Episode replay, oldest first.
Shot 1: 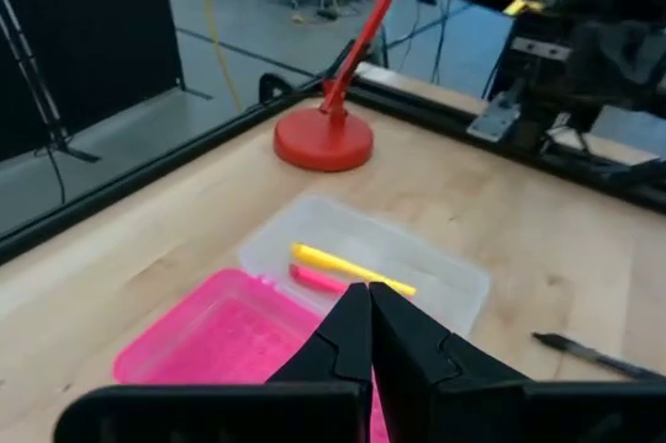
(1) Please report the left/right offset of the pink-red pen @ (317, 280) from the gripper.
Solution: 21 mm left.
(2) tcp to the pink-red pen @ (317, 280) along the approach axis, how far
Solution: Around 258 mm.
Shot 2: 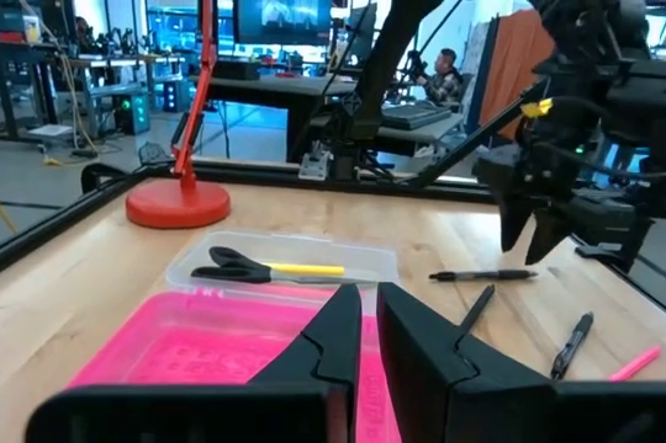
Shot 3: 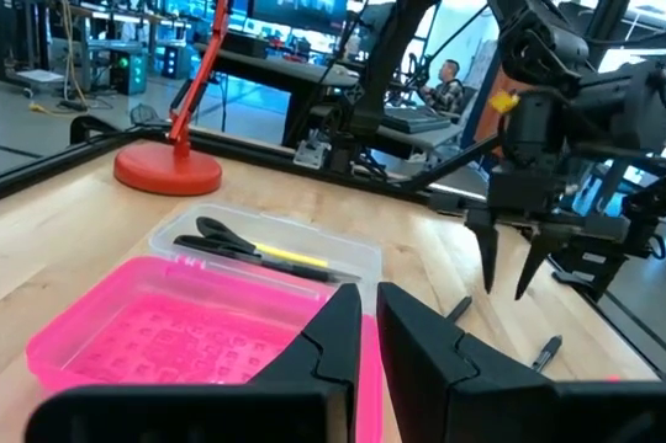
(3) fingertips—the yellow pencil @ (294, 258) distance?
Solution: Around 338 mm.
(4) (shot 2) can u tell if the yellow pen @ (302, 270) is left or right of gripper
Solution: Left.
